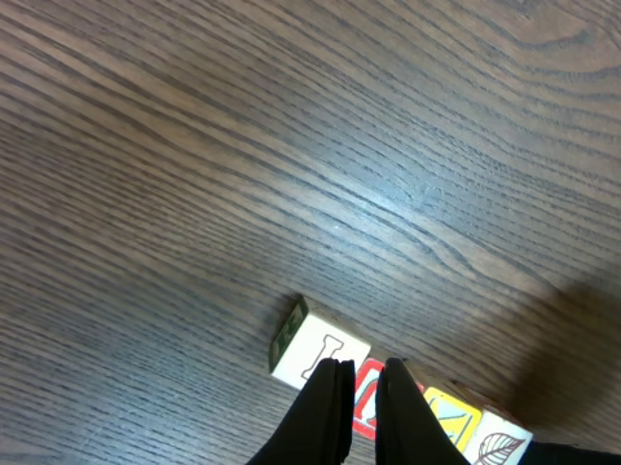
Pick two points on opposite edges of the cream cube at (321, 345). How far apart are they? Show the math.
Physical size ~ 3.1 cm
Opposite edges: (296, 387), (338, 318)
Size in pixels = sqrt((338 - 296)**2 + (387 - 318)**2) = 81 px
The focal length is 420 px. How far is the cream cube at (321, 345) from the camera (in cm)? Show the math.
Depth = focal length * physical size / size in pixels = 420 * 3.1 / 81 = 16.1 cm
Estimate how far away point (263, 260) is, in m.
0.19
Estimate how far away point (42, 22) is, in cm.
16.1
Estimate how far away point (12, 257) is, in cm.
16.6
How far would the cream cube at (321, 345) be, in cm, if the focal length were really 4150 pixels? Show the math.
Depth = focal length * physical size / size in pixels = 4150 * 3.1 / 81 = 158.8 cm
